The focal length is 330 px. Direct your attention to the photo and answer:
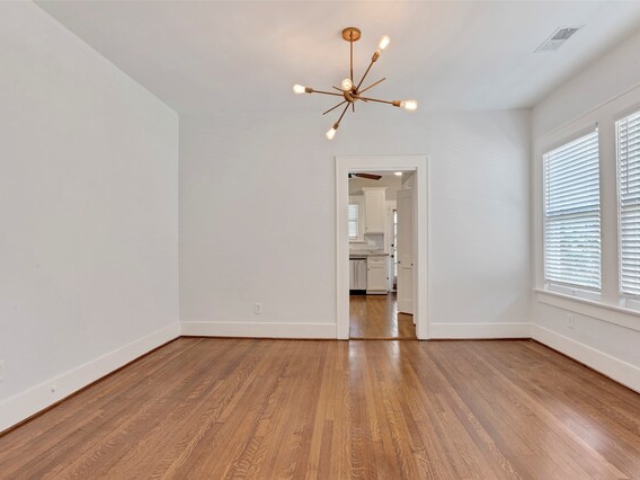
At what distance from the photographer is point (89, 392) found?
267cm

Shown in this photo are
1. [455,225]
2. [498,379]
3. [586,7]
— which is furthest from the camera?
[455,225]

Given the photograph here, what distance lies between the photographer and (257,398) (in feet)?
8.27

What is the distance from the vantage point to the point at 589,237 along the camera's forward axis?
3076 mm

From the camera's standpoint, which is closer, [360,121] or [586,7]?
[586,7]

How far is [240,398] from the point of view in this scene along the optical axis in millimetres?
2527

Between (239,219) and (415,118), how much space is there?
2515 millimetres

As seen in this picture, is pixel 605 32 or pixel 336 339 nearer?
pixel 605 32

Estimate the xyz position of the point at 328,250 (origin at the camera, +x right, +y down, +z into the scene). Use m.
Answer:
(0.11, 0.13, 4.11)

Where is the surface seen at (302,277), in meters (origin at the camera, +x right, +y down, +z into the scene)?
(-0.21, 0.47, 4.15)

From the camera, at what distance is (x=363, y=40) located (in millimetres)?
2627

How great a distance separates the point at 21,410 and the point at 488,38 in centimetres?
428

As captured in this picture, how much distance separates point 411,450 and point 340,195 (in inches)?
112

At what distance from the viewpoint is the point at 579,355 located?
3.13 m

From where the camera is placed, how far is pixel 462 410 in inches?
89.6

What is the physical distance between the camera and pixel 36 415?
7.55ft

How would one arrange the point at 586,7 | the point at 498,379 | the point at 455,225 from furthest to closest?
the point at 455,225 → the point at 498,379 → the point at 586,7

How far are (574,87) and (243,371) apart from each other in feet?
13.9

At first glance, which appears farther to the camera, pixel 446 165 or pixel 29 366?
pixel 446 165

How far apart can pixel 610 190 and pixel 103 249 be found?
443 centimetres

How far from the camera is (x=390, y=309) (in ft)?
19.3

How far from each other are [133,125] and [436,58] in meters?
3.00

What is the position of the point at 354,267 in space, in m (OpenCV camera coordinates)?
(0.81, 0.64, 7.68)
